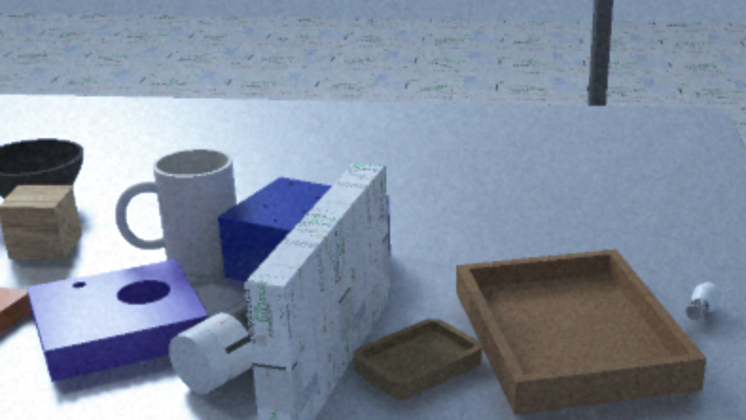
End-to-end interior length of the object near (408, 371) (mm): 71 mm
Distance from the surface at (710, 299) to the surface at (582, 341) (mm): 116 mm
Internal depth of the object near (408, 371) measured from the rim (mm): 8 mm
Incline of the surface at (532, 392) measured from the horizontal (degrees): 90 degrees
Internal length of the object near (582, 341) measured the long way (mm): 161 mm
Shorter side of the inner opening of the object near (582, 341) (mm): 120 mm
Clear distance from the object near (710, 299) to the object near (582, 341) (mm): 26 mm
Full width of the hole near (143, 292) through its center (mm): 41 mm
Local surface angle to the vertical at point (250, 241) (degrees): 0 degrees
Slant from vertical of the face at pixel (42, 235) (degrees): 0 degrees
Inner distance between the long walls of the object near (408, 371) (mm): 49 mm
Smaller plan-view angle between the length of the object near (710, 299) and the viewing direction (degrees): 37 degrees
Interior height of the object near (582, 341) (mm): 18 mm
